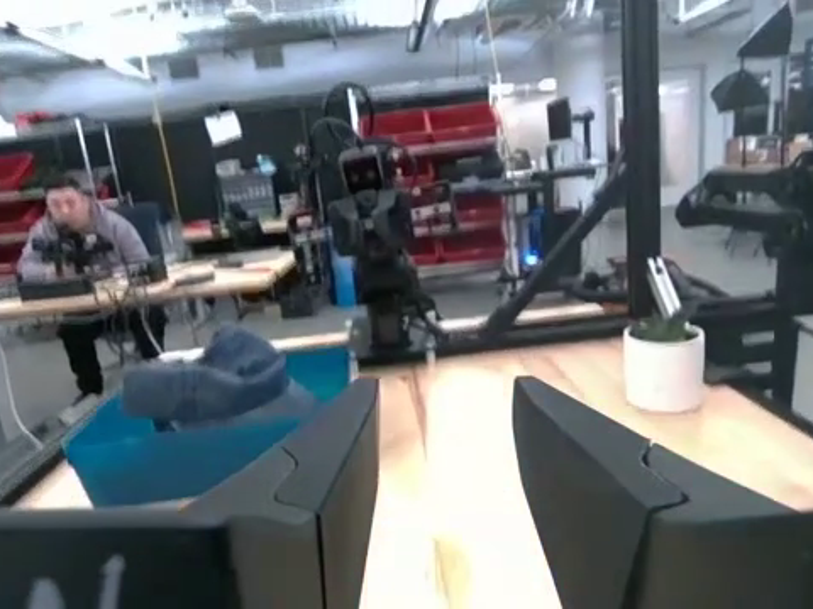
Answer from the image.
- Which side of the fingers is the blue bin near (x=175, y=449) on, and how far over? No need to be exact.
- Left: 8 in.
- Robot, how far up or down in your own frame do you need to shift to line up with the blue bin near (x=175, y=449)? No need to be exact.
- Down: 9 in.
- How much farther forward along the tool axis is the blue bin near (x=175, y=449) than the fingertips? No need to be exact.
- ~12 in.
